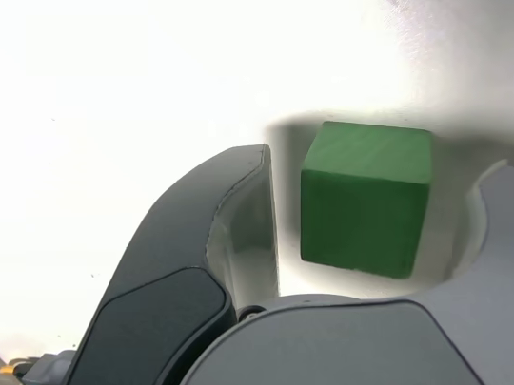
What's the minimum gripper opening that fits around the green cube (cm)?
3.9 cm.
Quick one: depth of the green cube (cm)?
11.5 cm.
